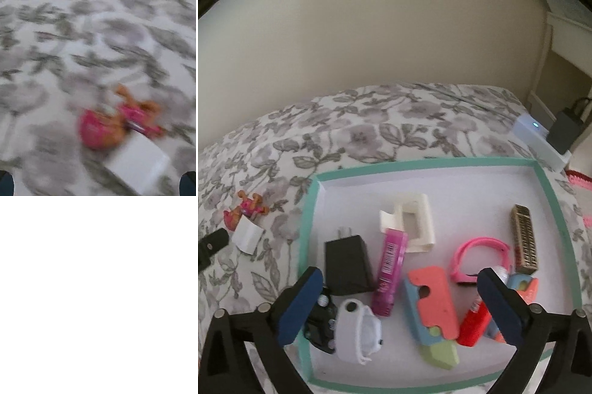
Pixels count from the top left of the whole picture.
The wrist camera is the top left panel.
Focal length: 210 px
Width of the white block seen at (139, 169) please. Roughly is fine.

~43 mm

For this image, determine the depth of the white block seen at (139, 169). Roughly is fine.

~164 mm

